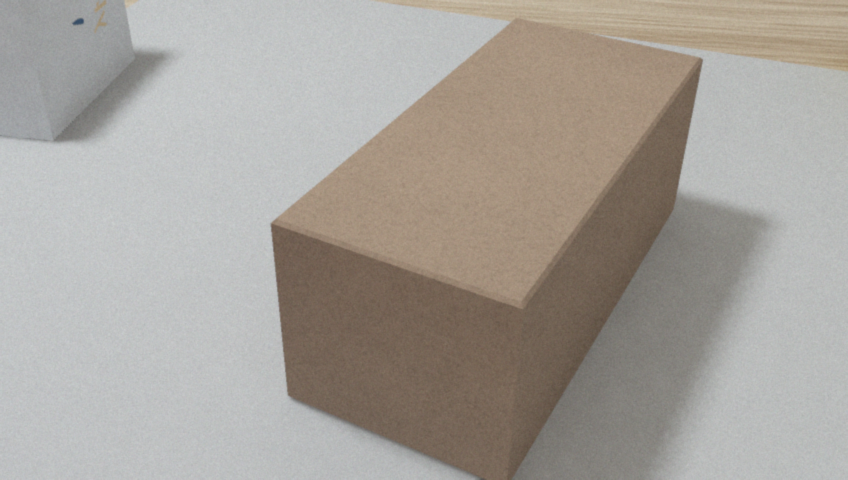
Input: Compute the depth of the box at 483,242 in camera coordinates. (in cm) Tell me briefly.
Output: 18.0 centimeters.
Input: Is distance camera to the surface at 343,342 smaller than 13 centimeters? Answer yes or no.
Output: No.
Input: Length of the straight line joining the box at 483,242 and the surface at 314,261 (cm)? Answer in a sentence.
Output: The distance is about 3.3 centimeters.
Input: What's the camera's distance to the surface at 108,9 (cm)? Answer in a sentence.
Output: Its depth is about 33.0 centimeters.
